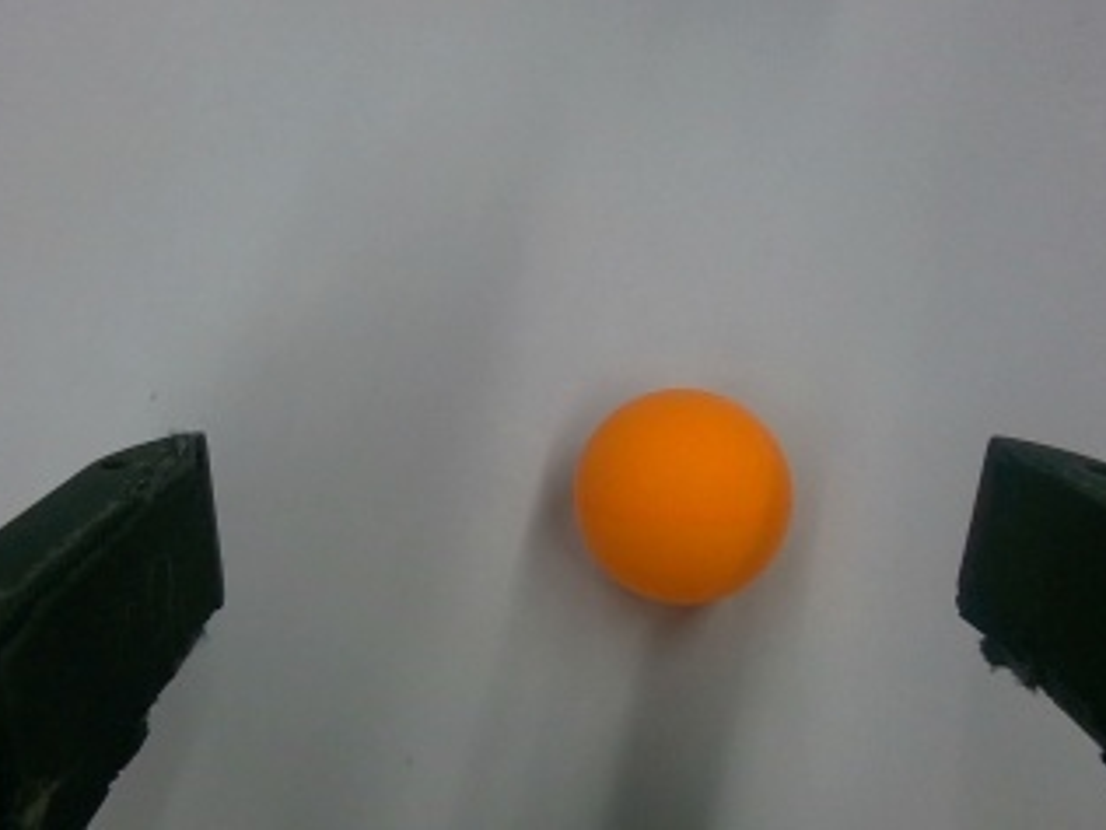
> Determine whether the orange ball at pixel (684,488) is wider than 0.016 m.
yes
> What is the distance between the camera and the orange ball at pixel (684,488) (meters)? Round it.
It's roughly 0.13 m from the lens.
